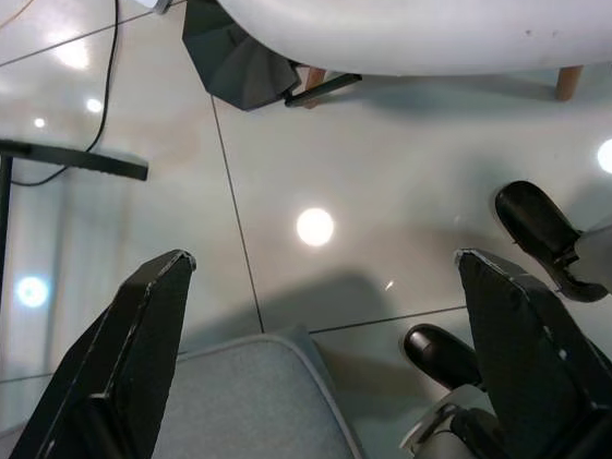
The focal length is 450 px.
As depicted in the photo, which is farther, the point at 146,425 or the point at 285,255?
the point at 285,255

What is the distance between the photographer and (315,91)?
27.75 inches

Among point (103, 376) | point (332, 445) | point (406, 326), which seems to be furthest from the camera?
point (406, 326)

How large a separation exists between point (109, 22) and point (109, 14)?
0.016 metres

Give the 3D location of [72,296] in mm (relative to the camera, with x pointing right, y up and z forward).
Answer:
(-448, -127, 846)

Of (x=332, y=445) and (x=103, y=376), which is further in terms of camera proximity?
(x=332, y=445)

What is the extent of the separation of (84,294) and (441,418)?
2.235ft

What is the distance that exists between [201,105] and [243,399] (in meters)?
0.596

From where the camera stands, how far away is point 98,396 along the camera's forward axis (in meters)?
0.067

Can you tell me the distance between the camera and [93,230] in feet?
2.765

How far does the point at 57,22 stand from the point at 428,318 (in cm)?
90.4

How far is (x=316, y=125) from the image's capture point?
754 mm

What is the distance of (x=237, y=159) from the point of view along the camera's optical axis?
78.8 cm

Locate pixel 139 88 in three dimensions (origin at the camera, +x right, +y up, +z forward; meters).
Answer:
(-0.316, 0.267, 0.830)

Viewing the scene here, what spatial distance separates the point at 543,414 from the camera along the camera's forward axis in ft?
0.251

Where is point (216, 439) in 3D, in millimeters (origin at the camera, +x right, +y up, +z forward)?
(-65, -152, 323)

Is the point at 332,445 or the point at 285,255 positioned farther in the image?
the point at 285,255

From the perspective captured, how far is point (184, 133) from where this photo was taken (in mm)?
810

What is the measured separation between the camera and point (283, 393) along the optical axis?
0.349 m

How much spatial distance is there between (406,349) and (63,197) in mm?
695

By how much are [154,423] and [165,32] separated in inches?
34.28

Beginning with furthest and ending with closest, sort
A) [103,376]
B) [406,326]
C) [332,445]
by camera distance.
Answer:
[406,326], [332,445], [103,376]

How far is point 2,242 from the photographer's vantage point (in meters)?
0.828
